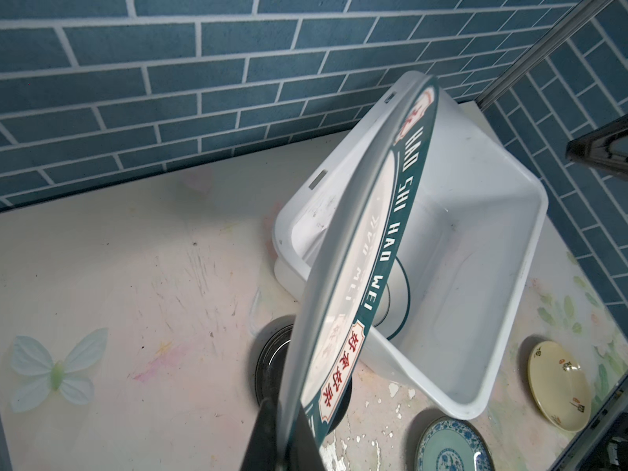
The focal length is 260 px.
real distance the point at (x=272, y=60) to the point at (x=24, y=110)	11 inches
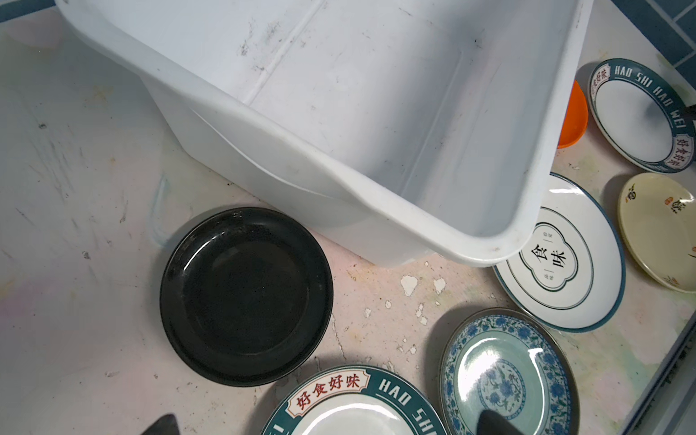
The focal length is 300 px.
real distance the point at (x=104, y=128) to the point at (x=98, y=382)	9 inches
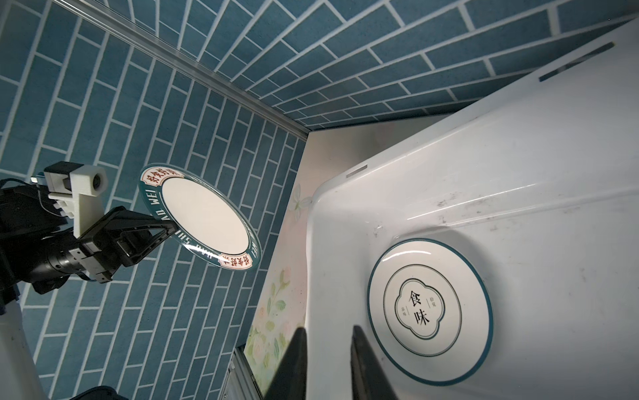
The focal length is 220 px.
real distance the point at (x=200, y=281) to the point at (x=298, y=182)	16 inches
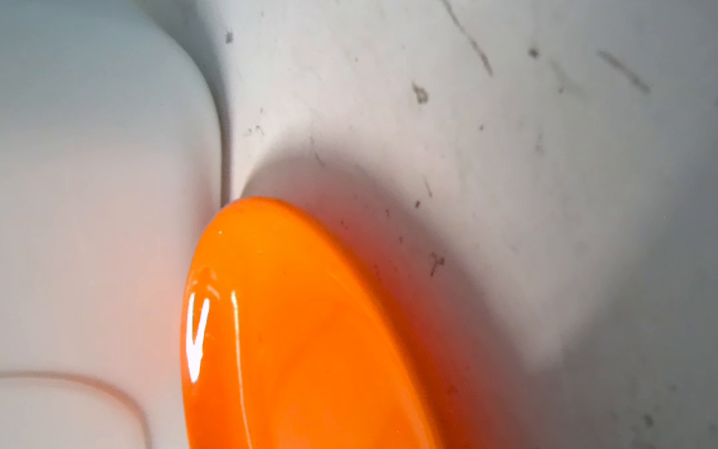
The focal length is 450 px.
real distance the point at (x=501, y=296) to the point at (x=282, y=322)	3 inches
